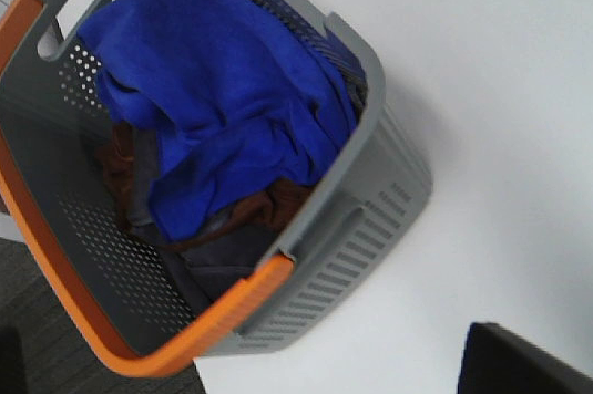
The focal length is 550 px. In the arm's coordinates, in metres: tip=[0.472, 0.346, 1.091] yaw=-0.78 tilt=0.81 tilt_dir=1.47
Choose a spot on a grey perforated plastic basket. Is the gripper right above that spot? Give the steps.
Grey perforated plastic basket: at (356, 267)
Where the gripper would land: (498, 359)
Error right in the image ≈ -0.088 m
Error up in the image ≈ 0.069 m
Image right, in the arm's axes = (cos(yaw), sin(yaw)) = (cos(-0.78), sin(-0.78)) = (0.711, -0.703)
Image up, in the arm's axes = (-sin(yaw), cos(yaw)) = (0.703, 0.711)
Move = error right · image right + error up · image up = -0.088 · (0.711, -0.703) + 0.069 · (0.703, 0.711) = (-0.014, 0.111) m
Target = tip + move = (0.472, 0.346) + (-0.014, 0.111) = (0.458, 0.457) m
Length of the move = √((-0.014)² + 0.111²) = 0.112 m
Lined up (within 0.02 m)? 0.112 ≥ 0.02, so no
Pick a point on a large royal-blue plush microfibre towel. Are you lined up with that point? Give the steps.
Large royal-blue plush microfibre towel: at (224, 101)
Where the gripper would land: (498, 359)
Error right in the image ≈ -0.204 m
Error up in the image ≈ 0.233 m
Image right, in the arm's axes = (cos(yaw), sin(yaw)) = (cos(-0.78), sin(-0.78)) = (0.711, -0.703)
Image up, in the arm's axes = (-sin(yaw), cos(yaw)) = (0.703, 0.711)
Move = error right · image right + error up · image up = -0.204 · (0.711, -0.703) + 0.233 · (0.703, 0.711) = (0.019, 0.309) m
Target = tip + move = (0.472, 0.346) + (0.019, 0.309) = (0.491, 0.655) m
Length of the move = √(0.019² + 0.309²) = 0.310 m
Lined up (within 0.02 m)? 0.310 ≥ 0.02, so no
